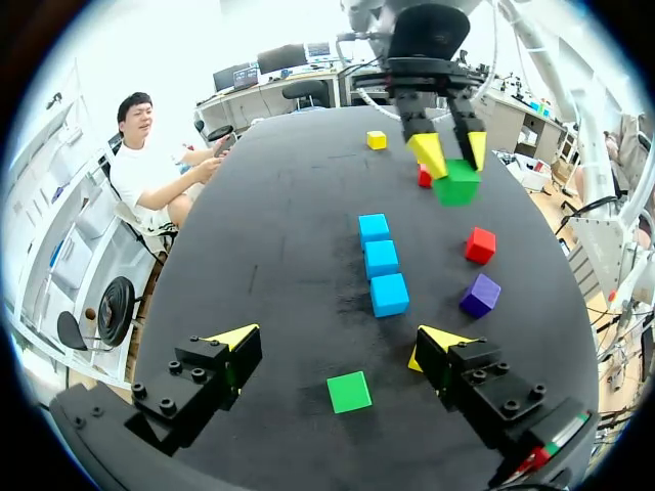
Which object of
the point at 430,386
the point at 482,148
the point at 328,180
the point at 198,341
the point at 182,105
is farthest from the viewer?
the point at 182,105

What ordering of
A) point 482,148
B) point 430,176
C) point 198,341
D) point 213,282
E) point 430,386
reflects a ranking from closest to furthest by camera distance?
1. point 198,341
2. point 482,148
3. point 430,386
4. point 213,282
5. point 430,176

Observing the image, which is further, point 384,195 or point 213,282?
point 384,195

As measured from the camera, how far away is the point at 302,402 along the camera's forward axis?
6.29 inches

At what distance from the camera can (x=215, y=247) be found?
283mm

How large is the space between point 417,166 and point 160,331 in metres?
0.496

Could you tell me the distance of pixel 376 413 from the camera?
0.488 ft

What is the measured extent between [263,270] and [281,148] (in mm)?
327

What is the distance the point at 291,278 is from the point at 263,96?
3006 mm

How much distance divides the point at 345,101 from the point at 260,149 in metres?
2.241

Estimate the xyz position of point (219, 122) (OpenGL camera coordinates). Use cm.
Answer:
(-169.3, 184.2, -235.5)

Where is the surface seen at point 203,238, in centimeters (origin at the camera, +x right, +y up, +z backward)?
(-21.4, 1.8, -29.7)

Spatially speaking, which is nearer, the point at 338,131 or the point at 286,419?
the point at 286,419

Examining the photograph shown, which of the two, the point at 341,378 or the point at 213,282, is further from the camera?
the point at 213,282

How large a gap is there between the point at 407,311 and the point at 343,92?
102.24 inches

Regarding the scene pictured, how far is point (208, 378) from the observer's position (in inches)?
2.08

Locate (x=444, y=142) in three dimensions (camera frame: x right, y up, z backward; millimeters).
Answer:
(252, 254, -417)

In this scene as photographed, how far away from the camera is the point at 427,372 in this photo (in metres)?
0.085

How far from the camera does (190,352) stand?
0.197 ft

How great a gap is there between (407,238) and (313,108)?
151.8 centimetres

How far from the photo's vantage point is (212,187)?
38.7 cm

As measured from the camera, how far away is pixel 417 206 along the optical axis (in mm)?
295

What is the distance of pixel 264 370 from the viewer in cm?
18.0
